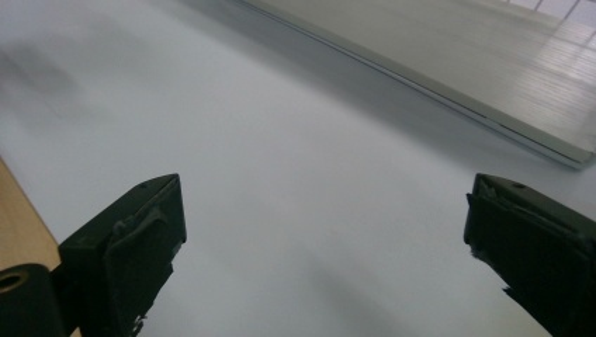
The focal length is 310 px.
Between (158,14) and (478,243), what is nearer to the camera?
(478,243)

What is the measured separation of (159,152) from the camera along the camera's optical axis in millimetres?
213

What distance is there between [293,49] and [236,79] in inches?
2.42

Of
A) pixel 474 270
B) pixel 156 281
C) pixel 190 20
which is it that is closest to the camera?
pixel 156 281

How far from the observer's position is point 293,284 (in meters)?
0.160

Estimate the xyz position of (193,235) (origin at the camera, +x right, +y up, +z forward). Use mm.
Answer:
(-61, -39, 178)

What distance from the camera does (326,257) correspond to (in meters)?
0.168

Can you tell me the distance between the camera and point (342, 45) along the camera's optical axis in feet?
0.873

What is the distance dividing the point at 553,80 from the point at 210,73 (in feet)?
0.877

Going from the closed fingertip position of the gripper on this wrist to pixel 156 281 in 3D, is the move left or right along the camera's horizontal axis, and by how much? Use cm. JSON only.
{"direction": "left", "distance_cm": 4.3}

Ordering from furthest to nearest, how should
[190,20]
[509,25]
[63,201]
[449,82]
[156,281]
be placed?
[190,20], [509,25], [449,82], [63,201], [156,281]

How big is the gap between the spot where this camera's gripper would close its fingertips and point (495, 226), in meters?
0.055

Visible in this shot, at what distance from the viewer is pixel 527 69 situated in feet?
0.763

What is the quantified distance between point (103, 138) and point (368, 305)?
211 mm

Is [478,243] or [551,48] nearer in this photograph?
[478,243]

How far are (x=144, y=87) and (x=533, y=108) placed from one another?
294 mm

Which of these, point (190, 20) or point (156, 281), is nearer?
point (156, 281)

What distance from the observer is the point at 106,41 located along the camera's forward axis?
0.962 feet

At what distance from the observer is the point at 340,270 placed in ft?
0.537

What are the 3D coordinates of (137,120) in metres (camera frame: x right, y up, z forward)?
(-0.122, 0.037, 0.232)

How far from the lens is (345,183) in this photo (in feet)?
0.638

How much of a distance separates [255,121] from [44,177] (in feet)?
0.480

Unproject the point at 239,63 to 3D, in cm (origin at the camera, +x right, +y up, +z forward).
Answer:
(-5.1, 9.2, 26.9)

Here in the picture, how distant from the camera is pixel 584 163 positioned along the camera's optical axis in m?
0.191

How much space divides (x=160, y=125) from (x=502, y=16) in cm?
31.2

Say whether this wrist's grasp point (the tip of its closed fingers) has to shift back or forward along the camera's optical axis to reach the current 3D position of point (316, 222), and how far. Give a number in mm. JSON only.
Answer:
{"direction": "forward", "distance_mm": 68}

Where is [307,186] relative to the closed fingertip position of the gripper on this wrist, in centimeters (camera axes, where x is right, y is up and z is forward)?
(-0.3, -0.5, 8.2)
